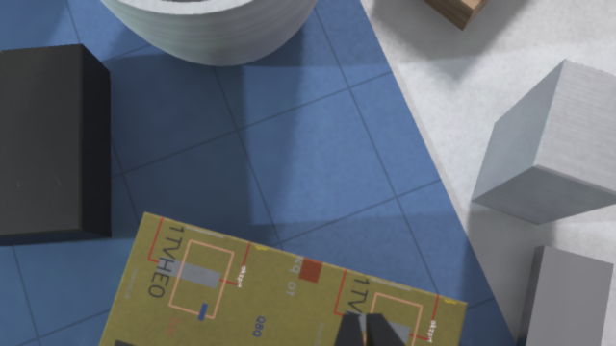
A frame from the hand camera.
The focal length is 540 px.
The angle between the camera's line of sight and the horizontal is 78°.
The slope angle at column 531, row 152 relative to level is 90°.
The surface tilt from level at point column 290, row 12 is 86°.
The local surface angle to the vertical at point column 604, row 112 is 90°.
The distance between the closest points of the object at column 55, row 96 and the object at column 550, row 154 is 15.3 centimeters.
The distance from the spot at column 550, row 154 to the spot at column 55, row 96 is 17.8 centimeters.
